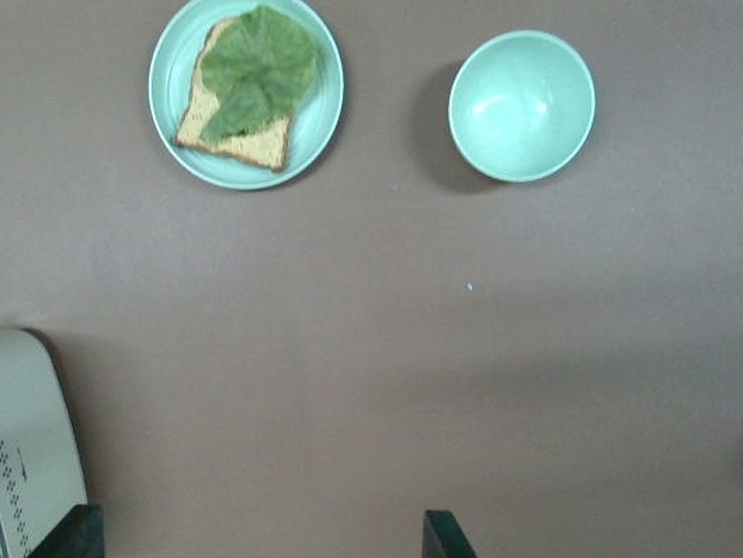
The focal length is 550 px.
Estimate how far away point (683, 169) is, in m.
0.559
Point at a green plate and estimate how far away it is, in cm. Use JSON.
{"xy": [316, 117], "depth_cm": 56.1}
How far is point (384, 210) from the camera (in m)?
0.581
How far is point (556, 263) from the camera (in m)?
0.579
